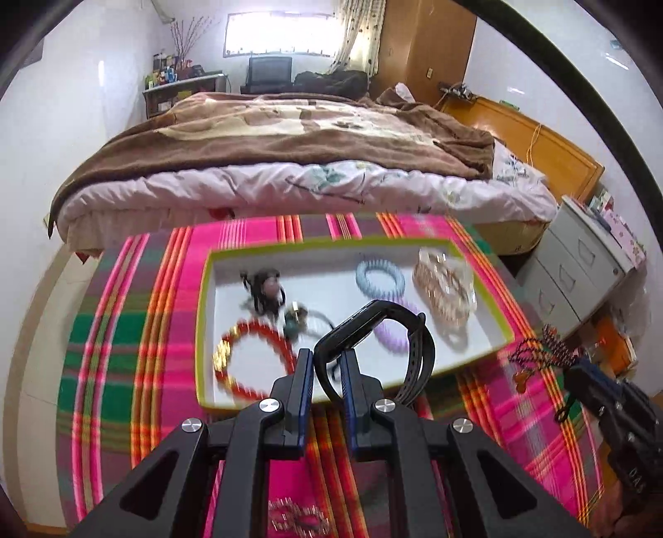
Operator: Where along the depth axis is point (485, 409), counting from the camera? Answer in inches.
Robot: 7.3
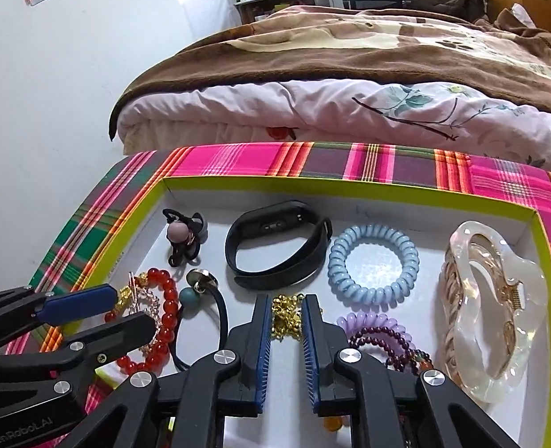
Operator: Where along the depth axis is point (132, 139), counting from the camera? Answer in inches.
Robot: 26.9
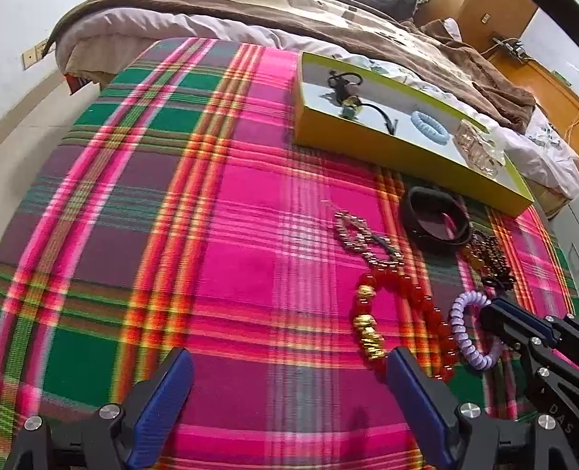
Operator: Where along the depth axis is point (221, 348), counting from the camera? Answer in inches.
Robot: 4.8
